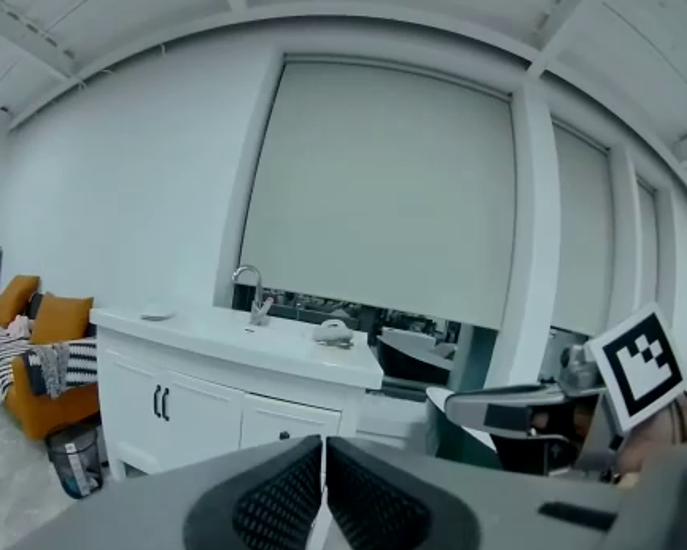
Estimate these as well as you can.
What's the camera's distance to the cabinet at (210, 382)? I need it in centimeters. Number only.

60.8

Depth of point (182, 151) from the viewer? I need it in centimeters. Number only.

120.4

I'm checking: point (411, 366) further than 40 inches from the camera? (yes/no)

yes

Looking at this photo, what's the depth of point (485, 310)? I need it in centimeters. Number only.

128.6

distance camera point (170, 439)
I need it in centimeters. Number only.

58.6

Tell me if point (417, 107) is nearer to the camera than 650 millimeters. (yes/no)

no

